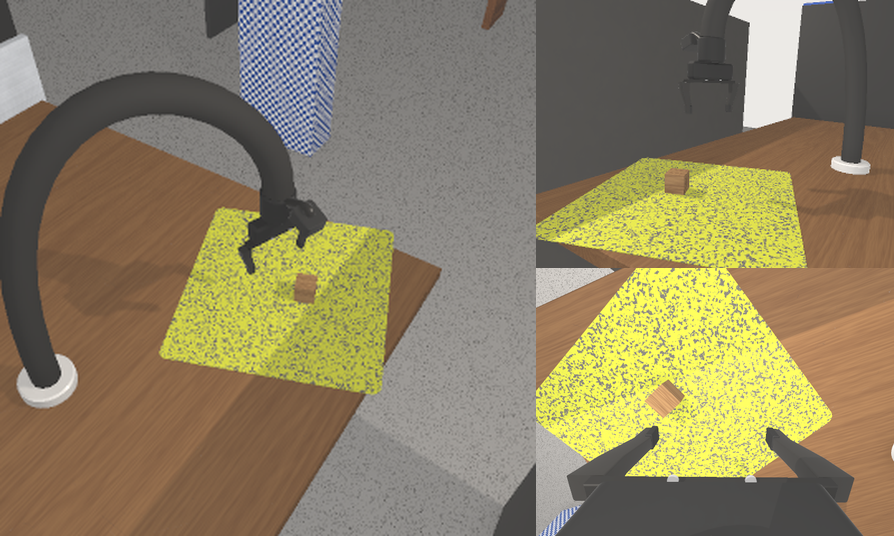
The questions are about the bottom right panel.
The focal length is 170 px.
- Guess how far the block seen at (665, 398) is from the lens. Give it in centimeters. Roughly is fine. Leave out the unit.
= 24
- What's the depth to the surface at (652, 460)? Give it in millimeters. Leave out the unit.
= 316
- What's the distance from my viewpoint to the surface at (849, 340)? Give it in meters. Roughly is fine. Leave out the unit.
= 0.25
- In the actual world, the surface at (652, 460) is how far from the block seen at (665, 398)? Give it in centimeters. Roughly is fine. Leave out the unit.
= 15
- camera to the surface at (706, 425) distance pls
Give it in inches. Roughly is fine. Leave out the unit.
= 12
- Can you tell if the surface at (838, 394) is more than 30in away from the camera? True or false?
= false
